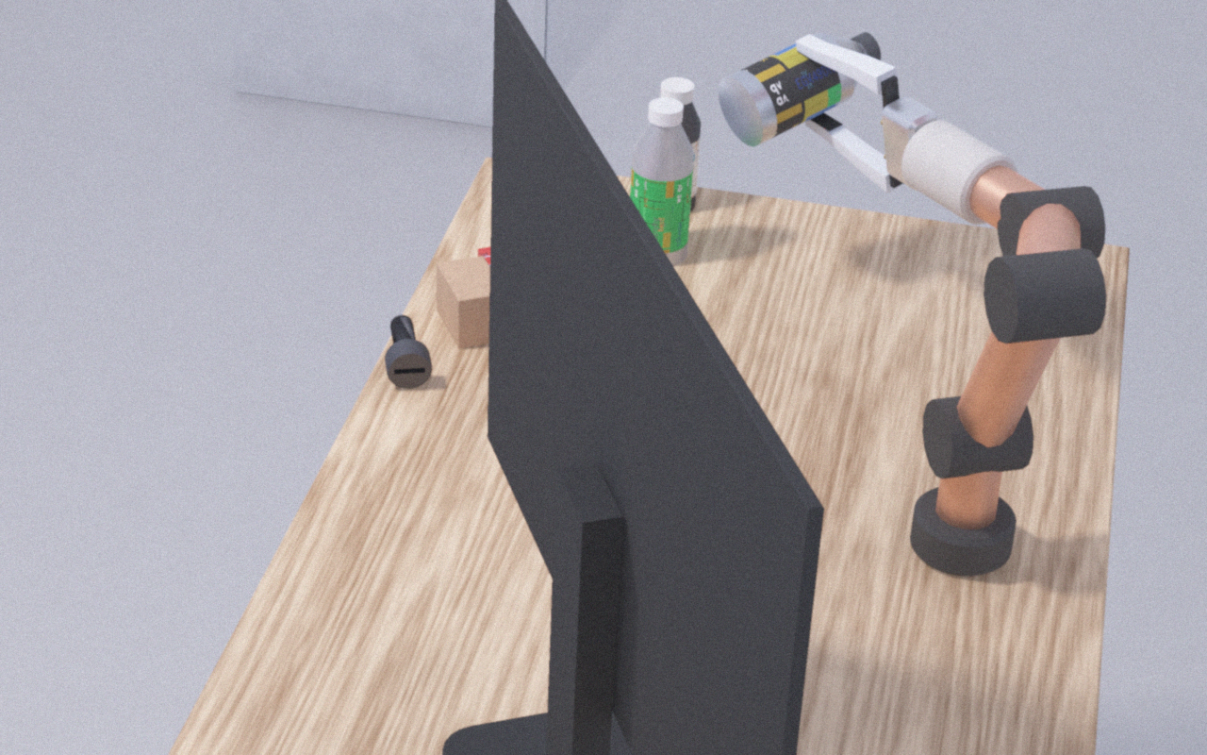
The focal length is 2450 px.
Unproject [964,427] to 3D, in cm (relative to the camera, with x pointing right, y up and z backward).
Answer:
(26.4, -3.7, -179.0)

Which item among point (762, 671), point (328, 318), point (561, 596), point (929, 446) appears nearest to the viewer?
point (762, 671)

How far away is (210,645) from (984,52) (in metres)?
2.178

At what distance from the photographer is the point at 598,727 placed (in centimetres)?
152.5

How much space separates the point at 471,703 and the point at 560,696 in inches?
7.34

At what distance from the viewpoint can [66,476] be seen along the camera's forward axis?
343.4 centimetres

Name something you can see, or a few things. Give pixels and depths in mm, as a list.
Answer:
- bottle (664, 177): 2155 mm
- bolt (406, 356): 2011 mm

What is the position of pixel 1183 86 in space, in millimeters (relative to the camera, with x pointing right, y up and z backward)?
(1086, 544, -4578)

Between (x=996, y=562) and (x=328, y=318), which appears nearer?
(x=996, y=562)

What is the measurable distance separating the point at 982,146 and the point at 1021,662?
1.408 feet

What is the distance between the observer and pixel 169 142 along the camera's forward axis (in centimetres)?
424.1

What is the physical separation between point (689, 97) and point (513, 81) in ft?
2.280

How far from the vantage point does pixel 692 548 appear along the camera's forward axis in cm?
131.6

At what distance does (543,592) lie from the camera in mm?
1817

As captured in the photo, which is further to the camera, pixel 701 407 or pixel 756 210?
pixel 756 210

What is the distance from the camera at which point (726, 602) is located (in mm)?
1271

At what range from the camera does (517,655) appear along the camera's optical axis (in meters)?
1.757

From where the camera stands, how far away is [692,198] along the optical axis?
2287 mm
